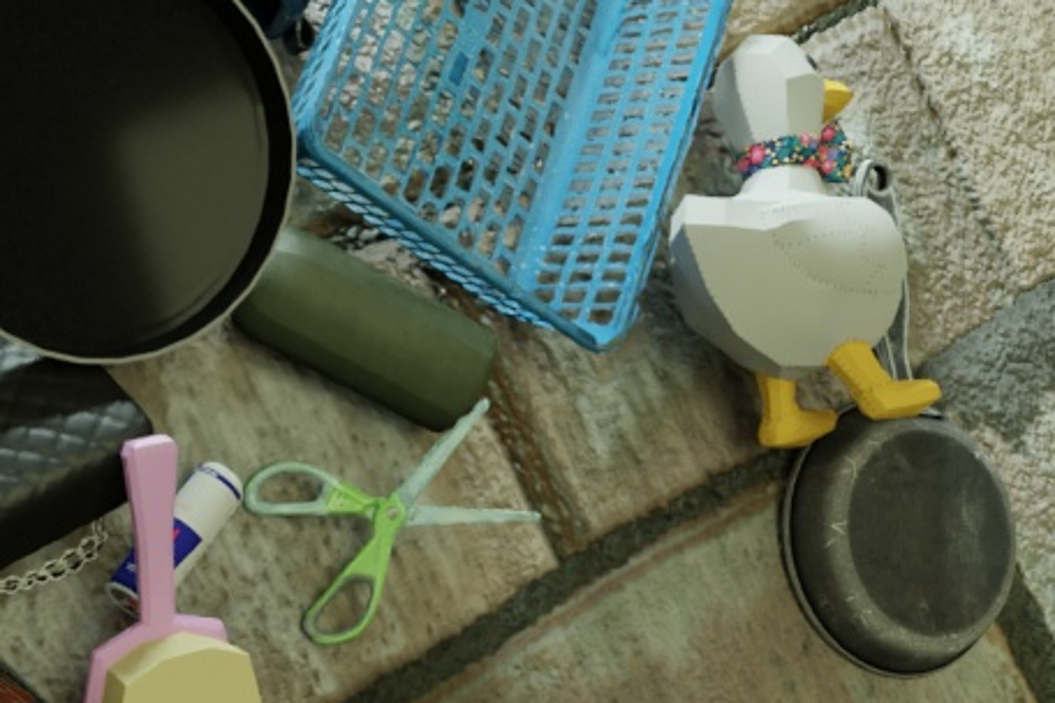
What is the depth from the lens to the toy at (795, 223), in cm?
135.1
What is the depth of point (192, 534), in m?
1.169
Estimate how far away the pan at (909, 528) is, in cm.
142.6
